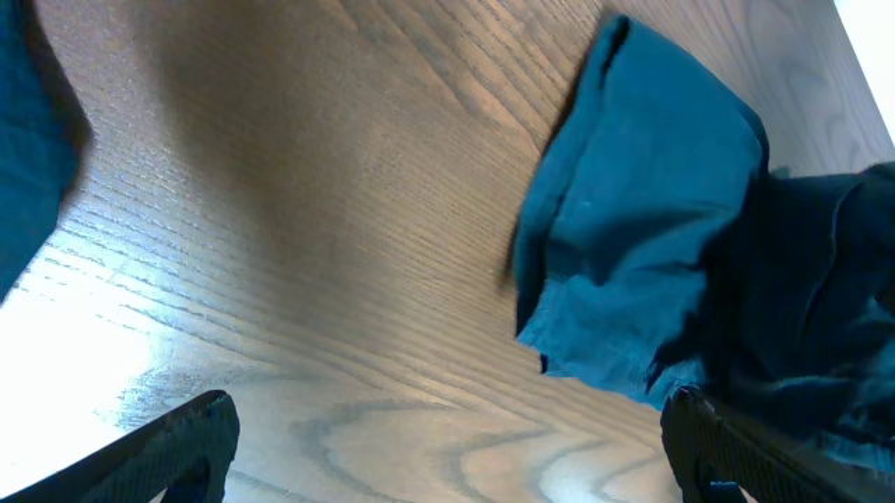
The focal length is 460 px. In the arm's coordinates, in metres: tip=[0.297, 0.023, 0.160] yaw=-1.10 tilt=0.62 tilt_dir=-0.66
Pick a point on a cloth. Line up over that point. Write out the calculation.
Cloth: pixel (38, 161)
Going straight down, the gripper lands at: (272, 258)
Offset right in the picture ≈ -0.083 m
Offset up in the picture ≈ 0.050 m
Picture right, in the arm's axes = (cos(yaw), sin(yaw)) = (cos(-1.10), sin(-1.10)) = (0.454, -0.891)
Picture up, in the arm's axes = (-sin(yaw), cos(yaw)) = (0.891, 0.454)
Move = offset right * picture right + offset up * picture up = -0.083 * (0.454, -0.891) + 0.050 * (0.891, 0.454) = (0.007, 0.097) m
New position = tip + move = (0.297, 0.023) + (0.007, 0.097) = (0.304, 0.120) m
Length of the move = sqrt(0.007^2 + 0.097^2) = 0.097 m
Lined up already (within 0.02 m)? 0.097 >= 0.02, so no
